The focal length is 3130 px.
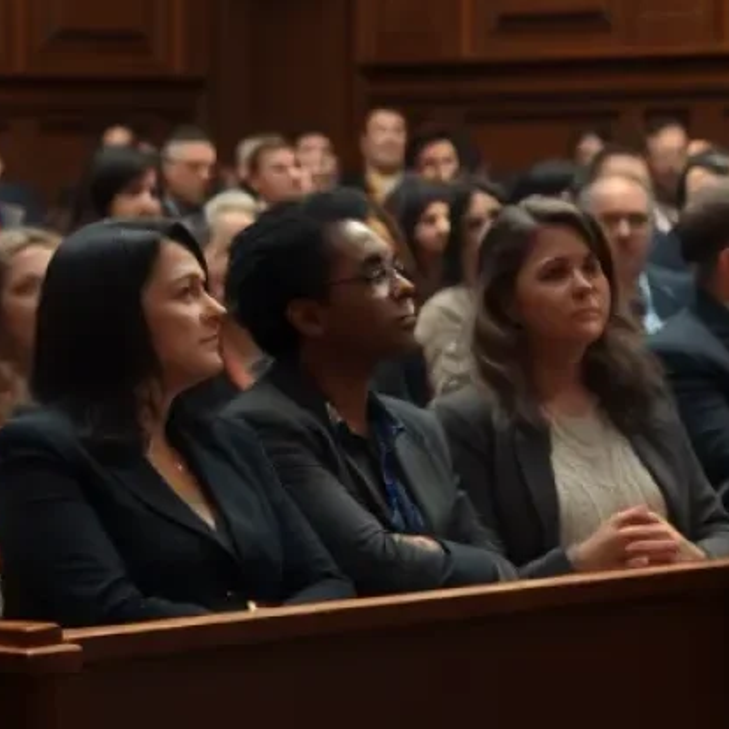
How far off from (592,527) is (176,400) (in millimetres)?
1022

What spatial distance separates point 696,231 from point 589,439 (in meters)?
1.03

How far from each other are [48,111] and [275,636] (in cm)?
1220

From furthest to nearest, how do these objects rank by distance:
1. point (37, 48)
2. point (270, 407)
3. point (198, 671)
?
1. point (37, 48)
2. point (270, 407)
3. point (198, 671)

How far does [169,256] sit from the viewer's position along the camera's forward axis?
4.85 meters

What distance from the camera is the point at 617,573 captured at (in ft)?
15.2

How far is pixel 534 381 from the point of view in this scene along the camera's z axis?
5745 mm

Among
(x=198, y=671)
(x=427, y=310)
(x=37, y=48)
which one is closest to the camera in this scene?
(x=198, y=671)

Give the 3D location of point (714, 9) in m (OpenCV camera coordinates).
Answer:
(1.61, -1.63, 14.35)

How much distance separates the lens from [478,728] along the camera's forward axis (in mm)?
4322

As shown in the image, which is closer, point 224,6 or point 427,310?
point 427,310

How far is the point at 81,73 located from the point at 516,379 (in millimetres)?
10644

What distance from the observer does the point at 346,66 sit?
642 inches

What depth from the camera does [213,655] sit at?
3959 millimetres

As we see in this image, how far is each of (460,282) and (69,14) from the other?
768 centimetres

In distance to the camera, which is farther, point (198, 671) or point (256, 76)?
point (256, 76)

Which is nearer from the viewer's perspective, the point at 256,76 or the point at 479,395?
the point at 479,395

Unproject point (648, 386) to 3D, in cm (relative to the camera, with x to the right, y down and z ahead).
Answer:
(52, 4, 578)

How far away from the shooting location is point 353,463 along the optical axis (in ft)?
17.5

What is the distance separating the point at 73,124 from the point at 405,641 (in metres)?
12.1

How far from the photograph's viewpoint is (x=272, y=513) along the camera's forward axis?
4.91 metres

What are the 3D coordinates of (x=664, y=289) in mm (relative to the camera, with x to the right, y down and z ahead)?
(908, -227, 9469)

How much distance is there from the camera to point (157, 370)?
479 cm
